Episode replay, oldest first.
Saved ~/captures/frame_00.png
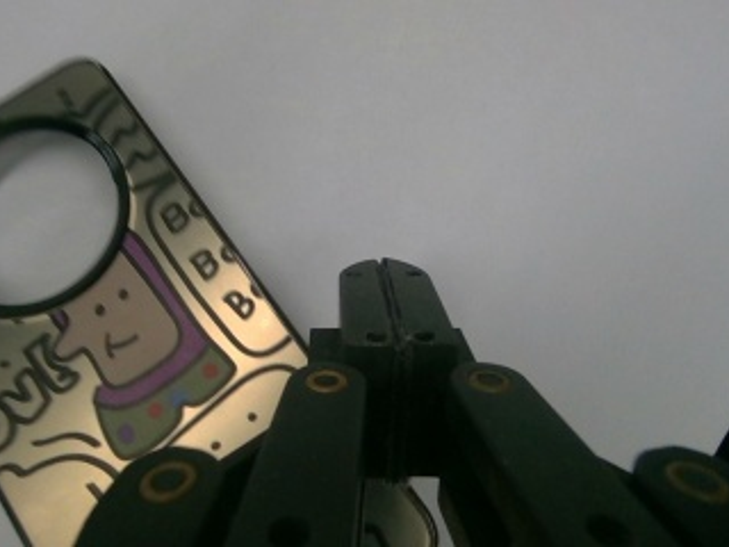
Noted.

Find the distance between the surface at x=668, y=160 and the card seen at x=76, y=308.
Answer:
16.9 cm
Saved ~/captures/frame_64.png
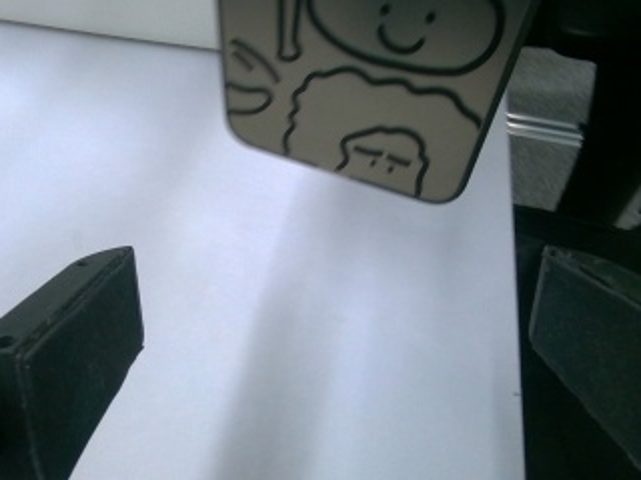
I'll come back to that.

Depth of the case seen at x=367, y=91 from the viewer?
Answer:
11.6 cm
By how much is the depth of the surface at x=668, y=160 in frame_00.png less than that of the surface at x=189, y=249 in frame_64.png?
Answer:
4.2 cm
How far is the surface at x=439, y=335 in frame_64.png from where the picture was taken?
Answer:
17.7 cm
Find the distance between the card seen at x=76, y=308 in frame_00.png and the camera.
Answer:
12.0 cm
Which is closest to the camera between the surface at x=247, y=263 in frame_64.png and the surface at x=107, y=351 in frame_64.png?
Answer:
The surface at x=107, y=351 in frame_64.png
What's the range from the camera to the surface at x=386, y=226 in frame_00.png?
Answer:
14.1 cm
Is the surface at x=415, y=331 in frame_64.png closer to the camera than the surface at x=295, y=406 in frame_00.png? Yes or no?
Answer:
No
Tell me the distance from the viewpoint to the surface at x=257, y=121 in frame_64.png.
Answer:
13.4 cm
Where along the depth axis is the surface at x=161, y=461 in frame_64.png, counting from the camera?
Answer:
14.4 cm
